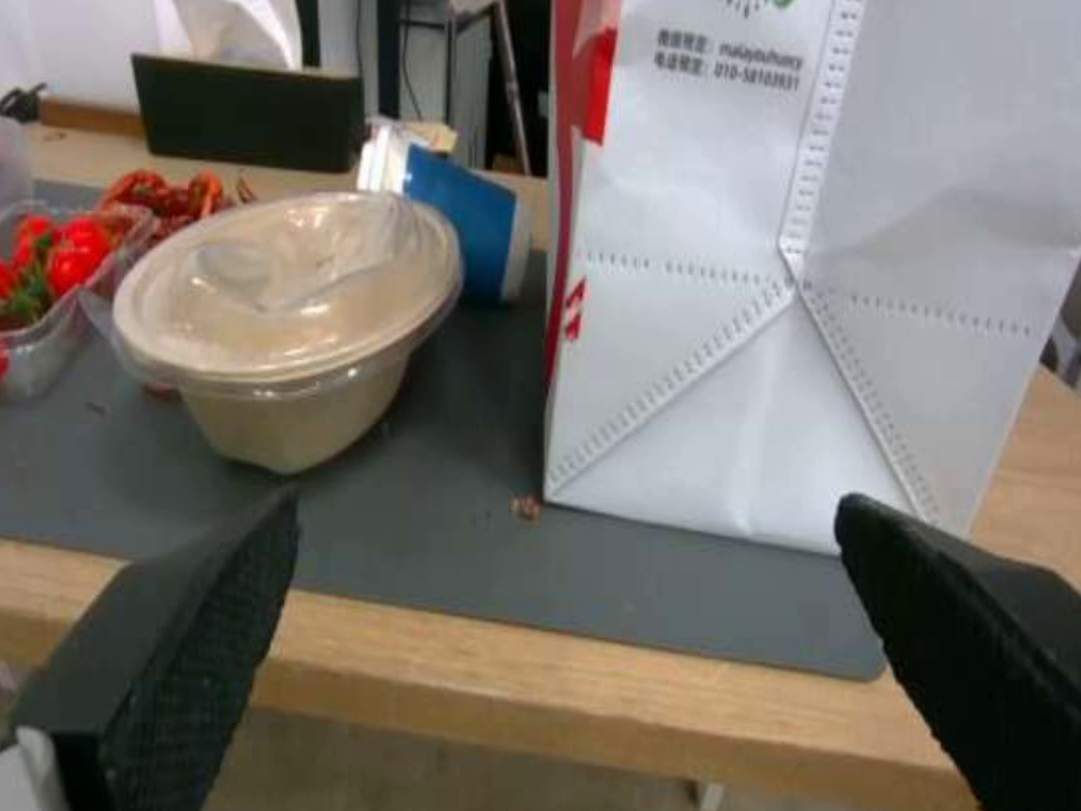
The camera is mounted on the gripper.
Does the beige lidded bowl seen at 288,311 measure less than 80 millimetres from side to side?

No

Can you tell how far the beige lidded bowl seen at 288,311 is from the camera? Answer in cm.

29.7 centimetres

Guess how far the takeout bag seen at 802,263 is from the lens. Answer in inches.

11.2 inches

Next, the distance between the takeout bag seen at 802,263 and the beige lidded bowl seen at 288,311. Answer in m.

0.232 metres

